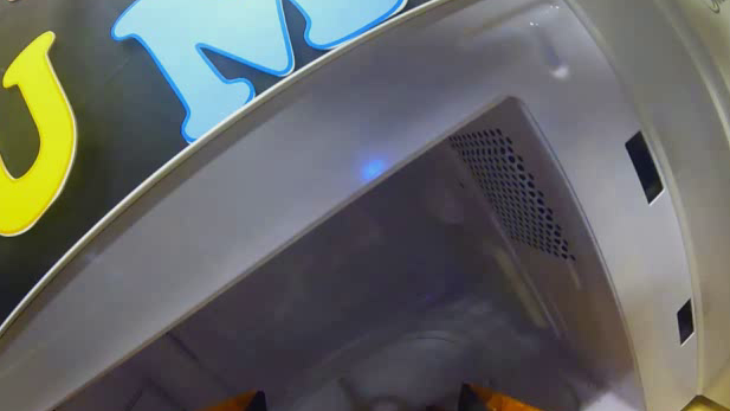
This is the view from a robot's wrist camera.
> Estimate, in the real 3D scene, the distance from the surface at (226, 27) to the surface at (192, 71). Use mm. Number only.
78
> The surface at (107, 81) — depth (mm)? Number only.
417
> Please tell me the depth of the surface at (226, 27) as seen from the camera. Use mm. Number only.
424
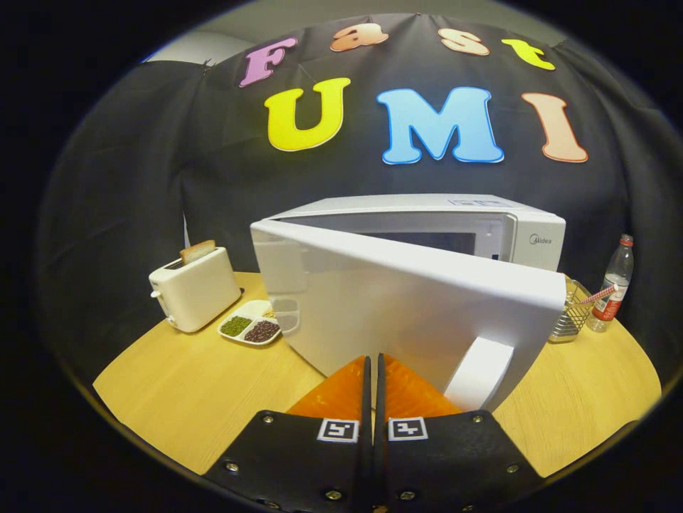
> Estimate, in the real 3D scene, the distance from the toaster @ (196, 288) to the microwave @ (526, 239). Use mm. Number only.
576
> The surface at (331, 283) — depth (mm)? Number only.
174
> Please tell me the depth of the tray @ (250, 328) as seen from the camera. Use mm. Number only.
429
